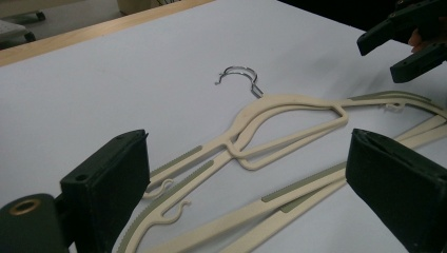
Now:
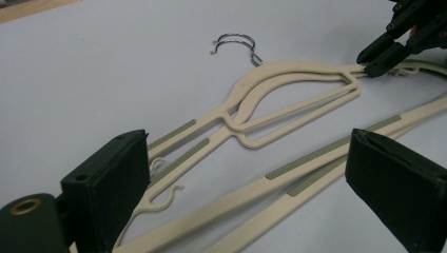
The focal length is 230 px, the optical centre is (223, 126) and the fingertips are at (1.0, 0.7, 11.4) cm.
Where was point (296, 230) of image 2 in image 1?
[288, 243]
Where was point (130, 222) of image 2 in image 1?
[144, 232]
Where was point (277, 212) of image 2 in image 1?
[271, 227]
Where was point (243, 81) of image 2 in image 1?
[244, 112]
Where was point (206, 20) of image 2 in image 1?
[212, 53]
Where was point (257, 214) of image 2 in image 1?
[251, 230]
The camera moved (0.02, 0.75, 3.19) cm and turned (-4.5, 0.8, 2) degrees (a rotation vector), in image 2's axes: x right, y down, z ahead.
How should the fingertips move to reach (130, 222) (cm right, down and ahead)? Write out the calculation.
Match in image 1: (144, 232)
Lens distortion: small
Corrected for the turn = (144, 232) rotated by (4.5, -0.8, -2) degrees = (146, 214)
Shift in x = 146 - 130 = 16 px
Pixels from centre = 146 - 223 = -77 px
Depth = (focal length × move right - pixels from centre × move ahead) / shift = (230 × 0.02 - (-77) × 3.19) / 16 = (4.6 - (-245.63)) / 16 = 250.23 / 16 = 15.6 cm
Right of the camera ≈ -6.5 cm
Down from the camera ≈ 6.7 cm
From the fingertips = (right, down, depth) - fingertips = (-6.5, 6.7, 15.6) - (1.0, 0.7, 11.4) = (-7.5, 6.0, 4.2) cm
Between the fingers? no
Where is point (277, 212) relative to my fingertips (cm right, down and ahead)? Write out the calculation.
Match in image 1: (271, 227)
Lens distortion: small
Corrected for the turn = (271, 227) rotated by (4.5, -0.8, -2) degrees = (269, 204)
Shift in x = 269 - 277 = -8 px, too small to triangulate
Depth by eye ≈ 16.0 cm
Right of the camera = (x - centre x) × depth / focal length = (277 - 223) × 16.0 / 230 = 3.8 cm
Down from the camera = (y - centre y) × depth / focal length = (212 - 126) × 16.0 / 230 = 6.0 cm
From the fingertips = (right, down, depth) - fingertips = (3.8, 6.0, 16.0) - (1.0, 0.7, 11.4) = (2.8, 5.3, 4.6) cm
Between the fingers? no
